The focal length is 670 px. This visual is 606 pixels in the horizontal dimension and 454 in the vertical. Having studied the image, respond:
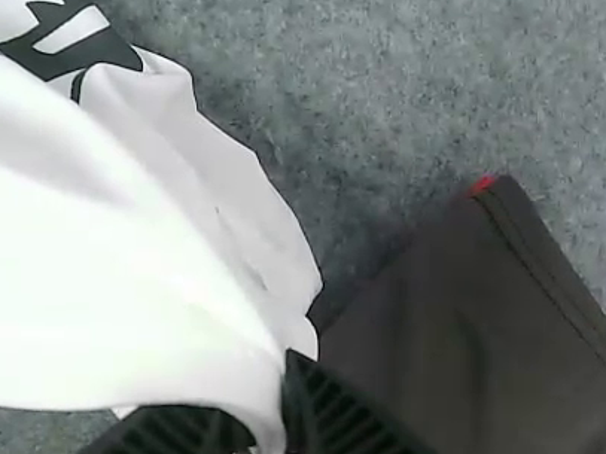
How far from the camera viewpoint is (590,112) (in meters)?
0.339

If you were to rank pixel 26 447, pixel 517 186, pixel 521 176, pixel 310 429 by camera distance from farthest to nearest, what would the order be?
pixel 521 176, pixel 517 186, pixel 26 447, pixel 310 429

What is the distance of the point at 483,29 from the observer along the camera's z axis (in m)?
0.316

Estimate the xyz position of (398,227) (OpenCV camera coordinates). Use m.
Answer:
(0.044, 0.000, 0.309)

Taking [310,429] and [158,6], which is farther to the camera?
[158,6]

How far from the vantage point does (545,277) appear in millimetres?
291

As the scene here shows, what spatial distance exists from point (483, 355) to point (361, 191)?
3.50 inches

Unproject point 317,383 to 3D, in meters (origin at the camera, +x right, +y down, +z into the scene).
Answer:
(0.003, 0.028, 0.119)

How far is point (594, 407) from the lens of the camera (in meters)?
0.290

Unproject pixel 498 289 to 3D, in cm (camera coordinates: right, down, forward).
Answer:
(8.4, 2.7, 28.6)

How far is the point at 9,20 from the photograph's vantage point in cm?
21.6

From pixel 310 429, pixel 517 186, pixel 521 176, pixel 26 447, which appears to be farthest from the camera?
pixel 521 176

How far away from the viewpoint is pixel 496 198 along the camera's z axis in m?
0.292

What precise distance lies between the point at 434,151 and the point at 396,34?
0.055 metres

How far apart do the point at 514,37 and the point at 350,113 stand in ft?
0.302

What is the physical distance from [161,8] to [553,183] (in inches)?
7.98

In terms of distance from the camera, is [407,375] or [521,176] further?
[521,176]

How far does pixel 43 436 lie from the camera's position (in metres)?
0.266

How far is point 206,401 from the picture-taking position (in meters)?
0.115

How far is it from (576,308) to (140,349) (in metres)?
0.229

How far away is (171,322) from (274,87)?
0.184 metres

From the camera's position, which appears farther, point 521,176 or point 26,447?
point 521,176

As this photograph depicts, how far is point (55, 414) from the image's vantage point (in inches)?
10.54
